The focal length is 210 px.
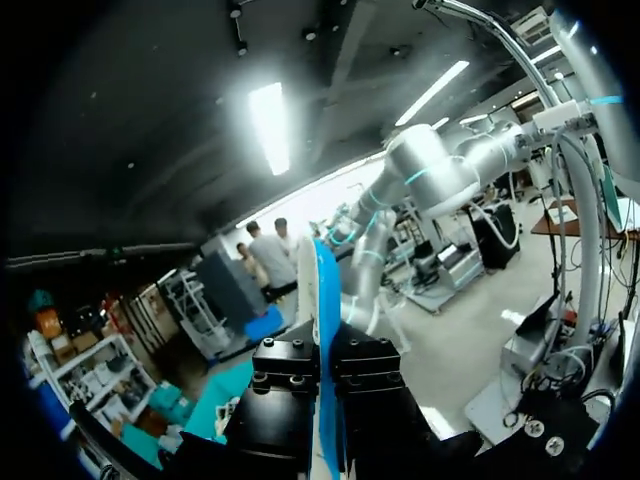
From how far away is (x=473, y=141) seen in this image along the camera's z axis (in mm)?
344

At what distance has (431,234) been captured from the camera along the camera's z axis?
1.996 meters

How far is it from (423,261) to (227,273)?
6.720 ft

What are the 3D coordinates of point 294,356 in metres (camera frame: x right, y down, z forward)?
(-0.012, 0.042, 0.073)

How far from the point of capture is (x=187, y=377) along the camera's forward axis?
2469 millimetres

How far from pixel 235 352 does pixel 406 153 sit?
159.9 cm

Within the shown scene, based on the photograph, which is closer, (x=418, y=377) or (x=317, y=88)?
(x=418, y=377)

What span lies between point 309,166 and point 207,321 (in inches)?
172.79

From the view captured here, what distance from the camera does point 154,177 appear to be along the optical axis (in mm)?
2256

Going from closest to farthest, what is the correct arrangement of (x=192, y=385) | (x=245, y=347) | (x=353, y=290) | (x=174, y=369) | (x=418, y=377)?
1. (x=353, y=290)
2. (x=418, y=377)
3. (x=245, y=347)
4. (x=192, y=385)
5. (x=174, y=369)

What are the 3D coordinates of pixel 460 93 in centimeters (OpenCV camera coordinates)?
(344.1, -390.3, 350.4)

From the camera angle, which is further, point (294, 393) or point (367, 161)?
point (367, 161)

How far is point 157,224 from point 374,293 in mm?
4442

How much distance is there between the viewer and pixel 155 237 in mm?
3245

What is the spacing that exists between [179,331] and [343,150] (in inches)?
233.95

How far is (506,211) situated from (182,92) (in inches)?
137.10

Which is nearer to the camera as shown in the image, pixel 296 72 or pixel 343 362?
pixel 343 362

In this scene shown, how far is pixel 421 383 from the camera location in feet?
3.527

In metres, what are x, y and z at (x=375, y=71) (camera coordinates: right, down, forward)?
(0.804, -2.832, 2.493)

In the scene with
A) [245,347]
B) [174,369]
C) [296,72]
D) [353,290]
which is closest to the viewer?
[353,290]

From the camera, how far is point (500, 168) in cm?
33.4

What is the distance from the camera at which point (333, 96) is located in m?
2.665

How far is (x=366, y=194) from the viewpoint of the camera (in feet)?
1.820
